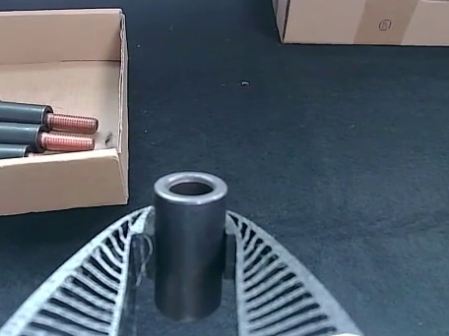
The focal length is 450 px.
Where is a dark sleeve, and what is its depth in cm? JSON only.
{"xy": [188, 253], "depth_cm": 11.8}
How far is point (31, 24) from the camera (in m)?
0.328
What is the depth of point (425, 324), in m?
0.215
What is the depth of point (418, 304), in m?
0.222
